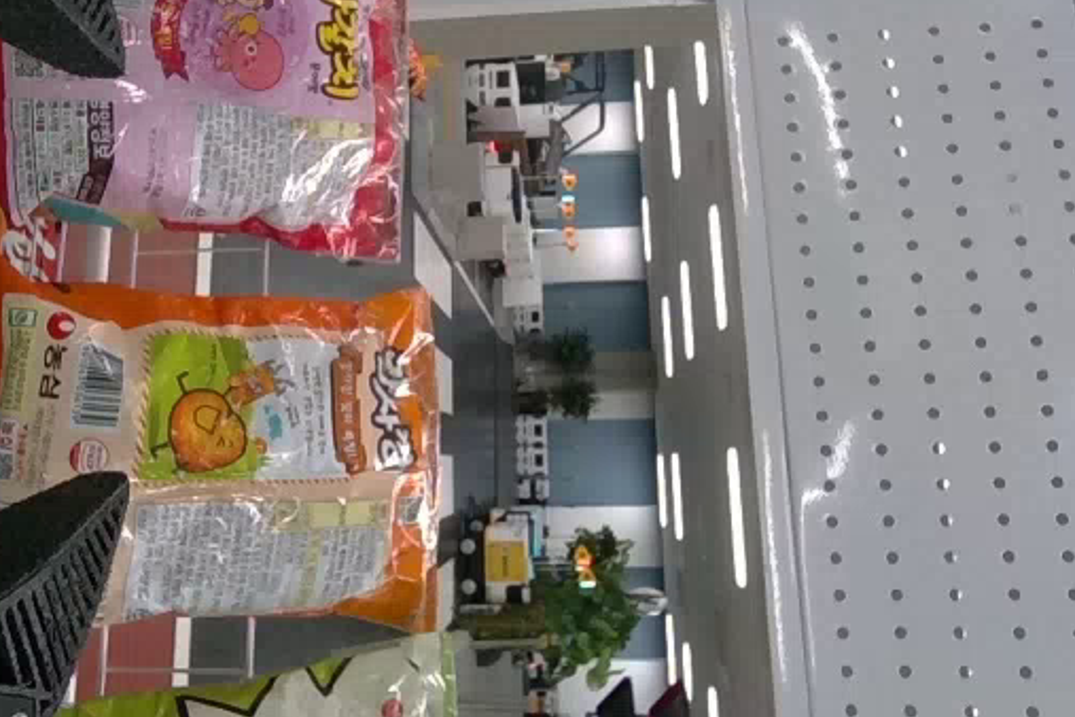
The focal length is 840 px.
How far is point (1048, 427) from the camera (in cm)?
37.0
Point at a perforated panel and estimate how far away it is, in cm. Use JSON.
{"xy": [953, 361], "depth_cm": 38.1}
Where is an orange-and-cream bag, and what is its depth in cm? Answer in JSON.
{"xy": [230, 425], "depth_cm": 35.2}
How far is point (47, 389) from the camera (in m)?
0.325
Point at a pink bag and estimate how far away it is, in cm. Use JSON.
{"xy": [221, 73], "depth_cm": 36.6}
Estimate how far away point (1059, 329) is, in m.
0.378
